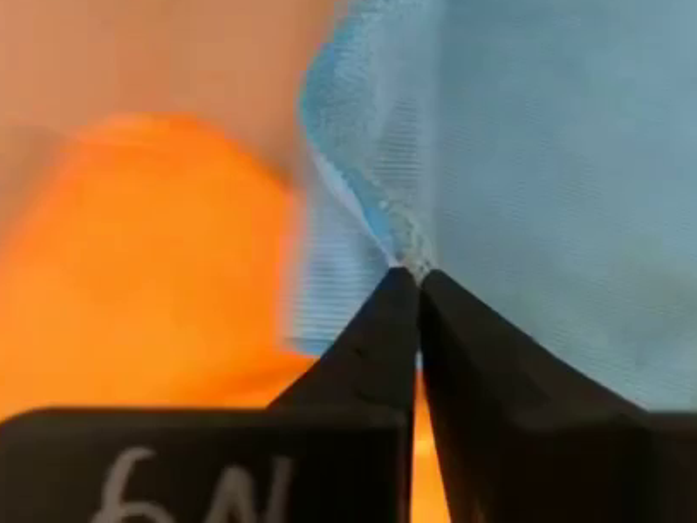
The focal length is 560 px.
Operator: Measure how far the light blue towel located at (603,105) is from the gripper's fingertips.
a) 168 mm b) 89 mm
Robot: a)
